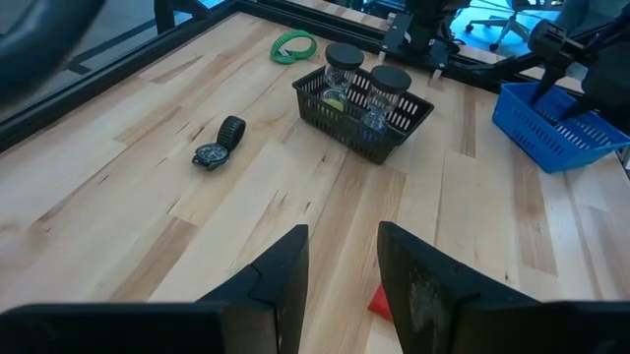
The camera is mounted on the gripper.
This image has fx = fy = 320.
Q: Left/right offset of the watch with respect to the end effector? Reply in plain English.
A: Roughly 12.5 cm left.
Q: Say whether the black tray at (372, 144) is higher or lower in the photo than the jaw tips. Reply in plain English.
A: The black tray at (372, 144) is higher in the photo.
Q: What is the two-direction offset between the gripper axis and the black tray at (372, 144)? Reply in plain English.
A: Move the gripper 5.5 cm right and 3.4 cm down.
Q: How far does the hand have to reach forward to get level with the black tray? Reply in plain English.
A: Around 27.5 cm to go.
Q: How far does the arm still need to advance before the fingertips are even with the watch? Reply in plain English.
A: That'd be 23.5 cm.
